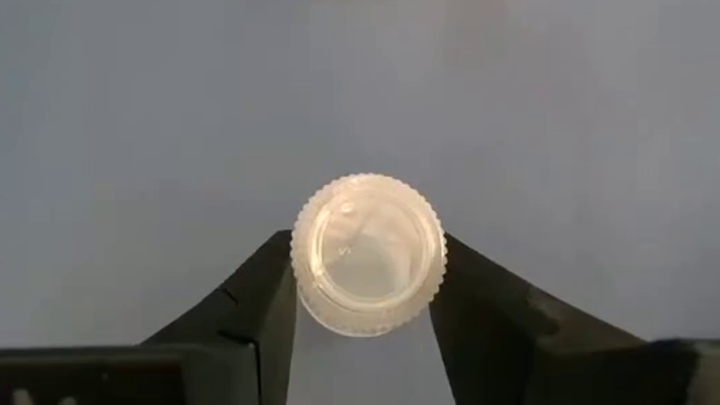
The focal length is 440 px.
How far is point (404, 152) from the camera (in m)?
0.158
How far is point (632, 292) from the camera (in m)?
0.139
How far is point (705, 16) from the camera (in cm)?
16.9
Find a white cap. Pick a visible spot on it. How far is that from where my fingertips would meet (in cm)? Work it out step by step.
Where the fingertips would meet: at (374, 256), depth: about 10.9 cm
White cap: at (367, 242), depth: about 8.4 cm
Ahead = object depth - fingertip depth = 8.4 - 10.9 = -2.5 cm
Right of the fingertips: about -0.4 cm
Down from the fingertips: about -0.7 cm
Total distance = sqrt(ahead^2 + right^2 + down^2) = sqrt((-2.5)^2 + (-0.4)^2 + (-0.7)^2) = 2.6 cm
